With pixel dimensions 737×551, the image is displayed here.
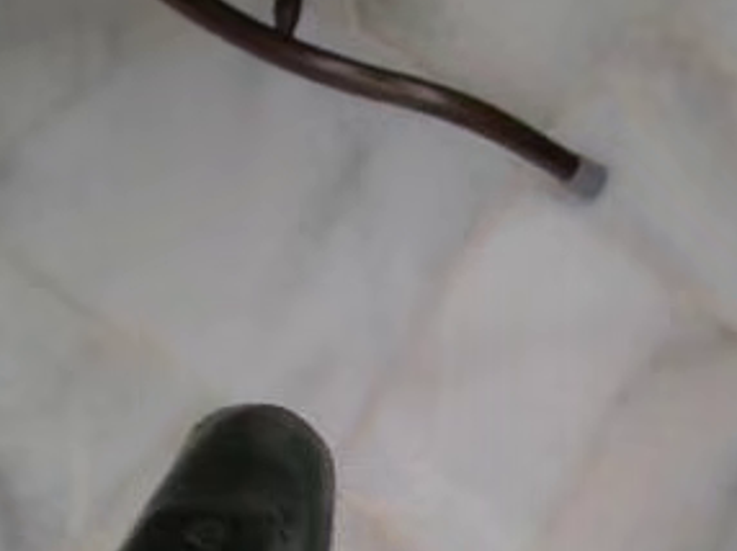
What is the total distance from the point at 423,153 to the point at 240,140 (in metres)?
0.142

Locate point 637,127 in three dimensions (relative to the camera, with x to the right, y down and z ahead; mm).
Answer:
(196, -106, 766)

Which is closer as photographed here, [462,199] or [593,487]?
[593,487]

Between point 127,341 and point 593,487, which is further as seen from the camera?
point 127,341

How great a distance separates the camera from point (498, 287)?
73.1 cm

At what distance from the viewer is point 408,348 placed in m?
0.728

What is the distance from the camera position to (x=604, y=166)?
753 mm

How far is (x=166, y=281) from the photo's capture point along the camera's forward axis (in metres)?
0.791

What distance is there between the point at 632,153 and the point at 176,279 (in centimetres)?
34.2

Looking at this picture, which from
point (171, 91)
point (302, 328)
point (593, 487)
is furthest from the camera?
point (171, 91)

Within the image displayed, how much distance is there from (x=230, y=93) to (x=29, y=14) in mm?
194

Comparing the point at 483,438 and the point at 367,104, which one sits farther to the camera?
the point at 367,104

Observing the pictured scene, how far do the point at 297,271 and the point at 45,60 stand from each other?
29.4cm

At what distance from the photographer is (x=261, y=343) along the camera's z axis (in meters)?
0.753

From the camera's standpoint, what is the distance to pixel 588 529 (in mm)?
659

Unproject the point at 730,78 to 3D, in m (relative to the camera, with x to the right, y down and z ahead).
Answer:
(0.267, -0.144, 0.774)

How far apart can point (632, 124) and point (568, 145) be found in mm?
49

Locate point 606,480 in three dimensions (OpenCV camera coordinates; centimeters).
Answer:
(15.6, 13.4, 66.8)

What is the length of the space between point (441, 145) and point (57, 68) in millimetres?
323

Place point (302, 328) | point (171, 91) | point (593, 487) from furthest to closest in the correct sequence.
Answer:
point (171, 91) > point (302, 328) > point (593, 487)

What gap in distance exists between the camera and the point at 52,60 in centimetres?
89.6

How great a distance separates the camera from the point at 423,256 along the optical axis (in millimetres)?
753

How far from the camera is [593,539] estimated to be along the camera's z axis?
65.5cm
